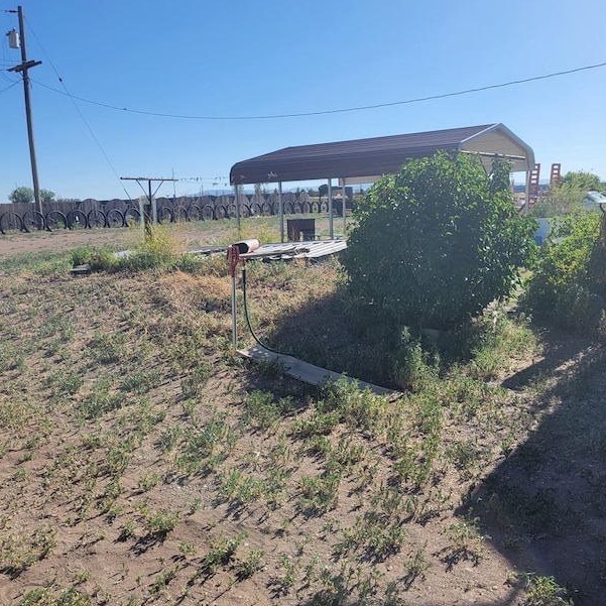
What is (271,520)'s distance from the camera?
3319 millimetres

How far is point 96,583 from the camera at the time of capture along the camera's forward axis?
285 cm

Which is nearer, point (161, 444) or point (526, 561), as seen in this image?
point (526, 561)

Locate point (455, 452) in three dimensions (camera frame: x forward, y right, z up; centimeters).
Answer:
(398, 102, -100)

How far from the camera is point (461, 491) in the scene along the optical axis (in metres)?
3.56

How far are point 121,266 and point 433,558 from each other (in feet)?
26.2

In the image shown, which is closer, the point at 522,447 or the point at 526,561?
the point at 526,561

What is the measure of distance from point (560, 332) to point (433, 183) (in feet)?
7.56

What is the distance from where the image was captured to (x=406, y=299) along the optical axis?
628 centimetres

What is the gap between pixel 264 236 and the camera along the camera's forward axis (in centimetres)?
1298

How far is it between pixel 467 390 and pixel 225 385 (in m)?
2.14

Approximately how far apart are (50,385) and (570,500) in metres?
4.48

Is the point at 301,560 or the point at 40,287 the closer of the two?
the point at 301,560

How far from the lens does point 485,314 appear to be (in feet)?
24.0

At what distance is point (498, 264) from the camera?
6.36 metres

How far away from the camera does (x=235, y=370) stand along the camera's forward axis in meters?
5.72

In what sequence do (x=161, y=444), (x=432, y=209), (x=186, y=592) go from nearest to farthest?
(x=186, y=592), (x=161, y=444), (x=432, y=209)

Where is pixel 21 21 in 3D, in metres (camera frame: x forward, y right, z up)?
(25.41, -11.93, 11.93)

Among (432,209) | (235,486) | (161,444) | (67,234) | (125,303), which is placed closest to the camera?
(235,486)

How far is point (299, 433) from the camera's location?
4.41m

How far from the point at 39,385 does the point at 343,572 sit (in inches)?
153

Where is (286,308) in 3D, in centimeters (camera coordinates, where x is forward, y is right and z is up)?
(739, -20, -6)

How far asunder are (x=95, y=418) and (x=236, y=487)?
1751mm
